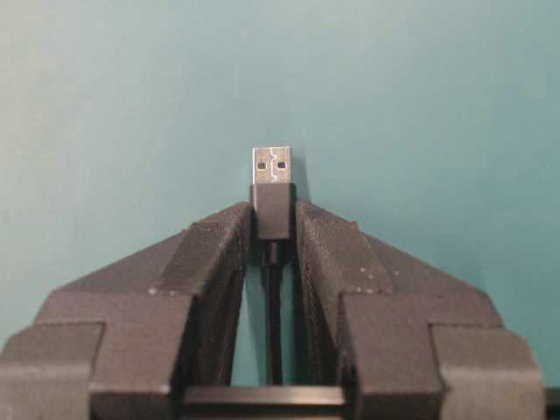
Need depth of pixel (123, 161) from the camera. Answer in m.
0.177 m.
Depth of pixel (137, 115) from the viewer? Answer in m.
0.180 m from the camera.
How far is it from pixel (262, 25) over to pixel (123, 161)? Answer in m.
approx 0.062 m
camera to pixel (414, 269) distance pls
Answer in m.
The camera is 0.097 m from pixel (414, 269).
